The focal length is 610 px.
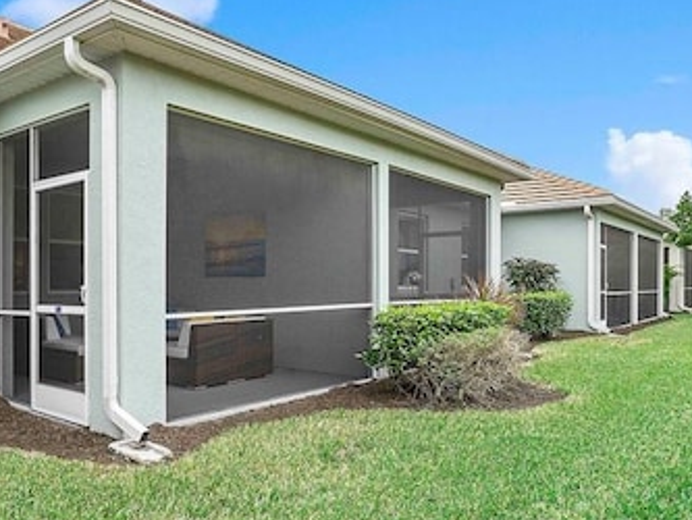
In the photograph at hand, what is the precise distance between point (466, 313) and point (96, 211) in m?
4.90

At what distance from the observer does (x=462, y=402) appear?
24.0 feet

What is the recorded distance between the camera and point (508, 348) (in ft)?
25.1

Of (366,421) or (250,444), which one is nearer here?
(250,444)

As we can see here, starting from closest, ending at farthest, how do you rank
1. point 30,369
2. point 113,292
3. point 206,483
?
point 206,483 → point 113,292 → point 30,369

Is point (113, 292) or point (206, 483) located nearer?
point (206, 483)

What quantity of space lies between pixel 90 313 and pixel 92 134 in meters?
1.63

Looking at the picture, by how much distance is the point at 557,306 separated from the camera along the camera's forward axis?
574 inches

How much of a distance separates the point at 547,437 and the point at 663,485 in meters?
1.27

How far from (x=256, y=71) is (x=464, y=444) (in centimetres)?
399

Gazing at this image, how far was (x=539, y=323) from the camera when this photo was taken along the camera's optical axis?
1417cm

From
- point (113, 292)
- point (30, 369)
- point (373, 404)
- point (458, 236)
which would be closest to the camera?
point (113, 292)

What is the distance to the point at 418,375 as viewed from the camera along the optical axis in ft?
24.3

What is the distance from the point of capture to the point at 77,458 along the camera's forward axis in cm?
459

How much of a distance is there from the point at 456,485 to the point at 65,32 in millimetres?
4700

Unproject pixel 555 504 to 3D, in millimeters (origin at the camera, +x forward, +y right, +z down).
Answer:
(4173, 1325, 1594)

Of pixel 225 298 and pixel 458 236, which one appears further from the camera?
pixel 458 236

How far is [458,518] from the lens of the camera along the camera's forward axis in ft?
12.5

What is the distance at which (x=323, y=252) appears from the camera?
8.16 metres

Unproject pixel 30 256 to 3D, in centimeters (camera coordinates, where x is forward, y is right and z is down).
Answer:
(602, -336, -4)

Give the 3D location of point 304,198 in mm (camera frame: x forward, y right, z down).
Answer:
(7934, -580, -783)

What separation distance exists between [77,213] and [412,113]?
4.97 m

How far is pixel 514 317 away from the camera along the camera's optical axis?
11313 millimetres
